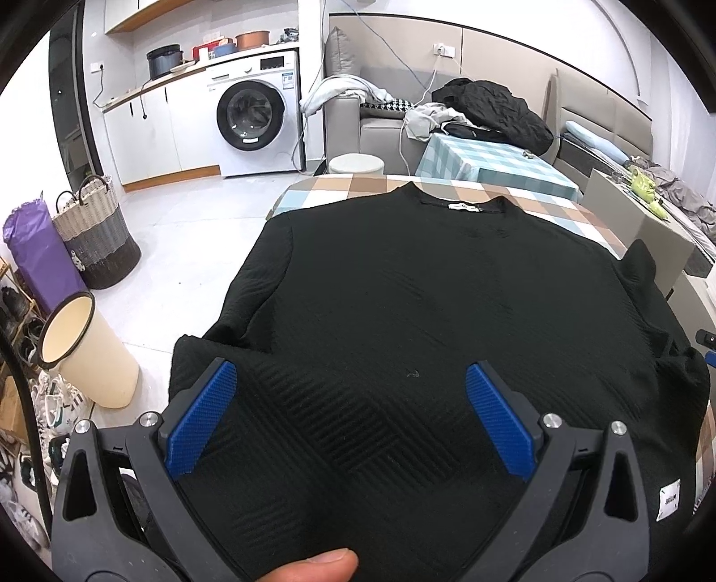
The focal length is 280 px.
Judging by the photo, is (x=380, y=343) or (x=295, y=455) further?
(x=380, y=343)

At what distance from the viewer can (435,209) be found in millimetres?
446

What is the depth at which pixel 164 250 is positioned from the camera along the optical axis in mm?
1314

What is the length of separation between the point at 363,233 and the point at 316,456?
0.291 m

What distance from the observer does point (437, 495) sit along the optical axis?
0.146 meters

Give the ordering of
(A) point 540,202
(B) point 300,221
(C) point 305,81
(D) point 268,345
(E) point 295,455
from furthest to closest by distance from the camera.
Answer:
(C) point 305,81, (A) point 540,202, (B) point 300,221, (D) point 268,345, (E) point 295,455

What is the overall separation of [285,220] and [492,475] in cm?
39.1

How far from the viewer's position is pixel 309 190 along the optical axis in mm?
557

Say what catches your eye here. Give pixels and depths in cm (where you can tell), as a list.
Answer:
- checked table (322, 188): 56.1 cm
- basket (96, 235)
- washing machine (257, 114): 167.8 cm
- bin (85, 349)
- garment (425, 305): 29.1 cm

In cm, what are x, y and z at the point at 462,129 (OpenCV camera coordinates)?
(70.7, -98.3, 144.4)

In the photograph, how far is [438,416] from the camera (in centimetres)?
18.3

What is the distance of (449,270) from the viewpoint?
33.6 centimetres

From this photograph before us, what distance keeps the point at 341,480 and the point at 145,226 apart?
2.073 metres

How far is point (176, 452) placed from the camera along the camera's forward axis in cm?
5.9

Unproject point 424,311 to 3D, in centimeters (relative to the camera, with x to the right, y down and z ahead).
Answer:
(7.8, 2.8, 28.3)

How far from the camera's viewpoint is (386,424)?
0.584 ft

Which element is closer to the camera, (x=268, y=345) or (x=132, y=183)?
(x=268, y=345)

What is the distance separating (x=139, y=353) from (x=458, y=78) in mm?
2855
